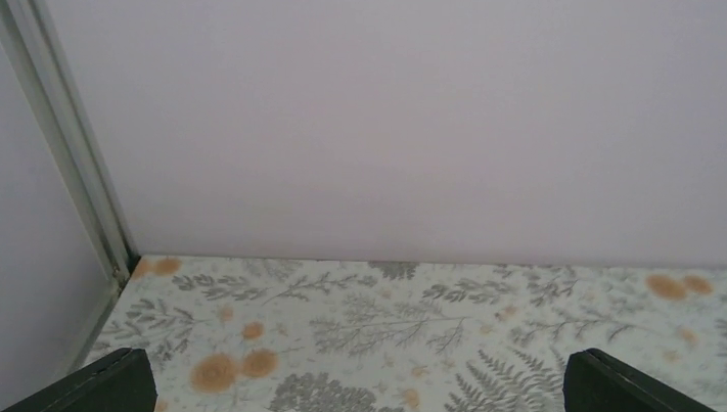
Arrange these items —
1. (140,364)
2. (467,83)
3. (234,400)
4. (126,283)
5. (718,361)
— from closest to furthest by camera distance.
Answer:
(140,364) < (234,400) < (467,83) < (718,361) < (126,283)

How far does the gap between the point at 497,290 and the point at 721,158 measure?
25.6 cm

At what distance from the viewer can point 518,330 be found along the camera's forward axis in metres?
0.45

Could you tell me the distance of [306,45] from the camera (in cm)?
38.1

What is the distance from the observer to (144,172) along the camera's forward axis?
458mm

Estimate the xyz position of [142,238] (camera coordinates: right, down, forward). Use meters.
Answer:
(-0.261, 0.039, 0.513)

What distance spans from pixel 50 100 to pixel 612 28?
1.610 feet

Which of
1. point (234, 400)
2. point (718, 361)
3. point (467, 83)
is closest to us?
point (234, 400)

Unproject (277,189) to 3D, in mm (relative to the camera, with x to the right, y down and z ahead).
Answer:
(-92, -17, 471)

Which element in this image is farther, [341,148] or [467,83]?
[341,148]

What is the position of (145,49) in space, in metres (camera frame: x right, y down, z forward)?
(-0.191, -0.137, 0.382)

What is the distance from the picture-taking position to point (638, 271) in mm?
523

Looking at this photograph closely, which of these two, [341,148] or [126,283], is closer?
[341,148]

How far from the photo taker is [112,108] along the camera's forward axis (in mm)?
415

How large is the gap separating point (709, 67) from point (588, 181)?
0.14 m

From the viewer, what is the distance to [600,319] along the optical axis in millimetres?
463

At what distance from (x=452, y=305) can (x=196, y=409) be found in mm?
266

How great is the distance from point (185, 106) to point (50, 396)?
1.263ft

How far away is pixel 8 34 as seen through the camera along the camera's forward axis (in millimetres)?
345

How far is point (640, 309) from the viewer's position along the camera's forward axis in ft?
1.57

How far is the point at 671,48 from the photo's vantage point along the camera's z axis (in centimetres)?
38.2

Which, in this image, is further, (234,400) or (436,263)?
(436,263)

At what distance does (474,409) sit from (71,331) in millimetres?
402
